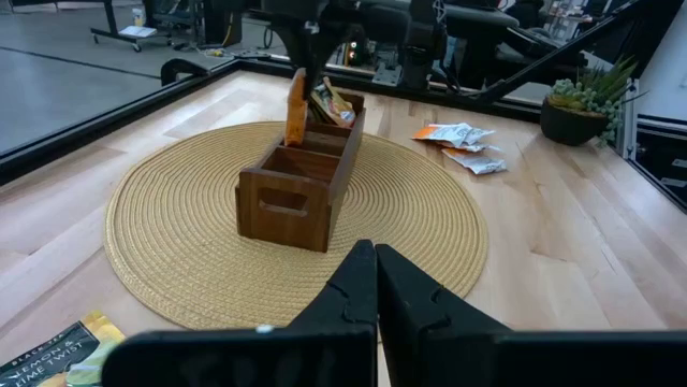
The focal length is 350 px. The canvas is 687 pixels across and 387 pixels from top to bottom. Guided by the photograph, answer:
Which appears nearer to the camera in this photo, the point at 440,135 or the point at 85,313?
the point at 85,313

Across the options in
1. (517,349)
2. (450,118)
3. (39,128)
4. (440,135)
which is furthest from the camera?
(39,128)

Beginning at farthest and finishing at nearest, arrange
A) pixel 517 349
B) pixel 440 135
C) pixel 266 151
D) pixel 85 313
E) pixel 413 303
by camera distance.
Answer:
pixel 440 135 > pixel 266 151 > pixel 85 313 > pixel 413 303 > pixel 517 349

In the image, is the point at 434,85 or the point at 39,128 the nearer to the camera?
the point at 434,85

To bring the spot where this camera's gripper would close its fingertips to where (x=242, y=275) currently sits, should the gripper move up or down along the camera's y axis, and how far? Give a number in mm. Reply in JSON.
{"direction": "down", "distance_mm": 41}

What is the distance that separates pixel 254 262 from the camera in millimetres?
276

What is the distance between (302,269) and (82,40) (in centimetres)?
415.2

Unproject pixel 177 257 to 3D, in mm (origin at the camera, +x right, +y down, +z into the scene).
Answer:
(-132, 48, 271)

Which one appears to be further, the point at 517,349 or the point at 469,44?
the point at 469,44

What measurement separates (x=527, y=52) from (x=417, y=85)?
1.249ft

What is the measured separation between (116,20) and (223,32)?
102.0cm

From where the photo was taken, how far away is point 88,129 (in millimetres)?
403

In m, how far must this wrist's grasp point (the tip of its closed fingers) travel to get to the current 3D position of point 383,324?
0.026

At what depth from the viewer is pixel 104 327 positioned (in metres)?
0.213

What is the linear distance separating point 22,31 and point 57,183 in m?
4.348

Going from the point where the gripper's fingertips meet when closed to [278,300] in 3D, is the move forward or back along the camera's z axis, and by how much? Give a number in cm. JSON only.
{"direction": "forward", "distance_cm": 13.8}

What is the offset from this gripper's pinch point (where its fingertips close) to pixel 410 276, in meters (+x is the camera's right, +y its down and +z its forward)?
(0.005, -0.001, -0.030)

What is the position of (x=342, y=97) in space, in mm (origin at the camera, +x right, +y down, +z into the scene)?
(-5, -129, 454)

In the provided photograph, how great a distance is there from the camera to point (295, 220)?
284mm

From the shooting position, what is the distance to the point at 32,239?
0.270 m

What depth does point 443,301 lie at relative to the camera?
0.224 ft

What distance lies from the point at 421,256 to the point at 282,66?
0.561m

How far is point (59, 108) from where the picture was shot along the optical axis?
2.050 meters

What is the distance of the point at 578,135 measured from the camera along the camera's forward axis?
0.568m

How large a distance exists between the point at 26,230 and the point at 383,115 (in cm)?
47.8

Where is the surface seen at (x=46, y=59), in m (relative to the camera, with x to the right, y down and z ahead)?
(-2.380, -1.081, 2.733)

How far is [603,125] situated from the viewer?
55.8cm
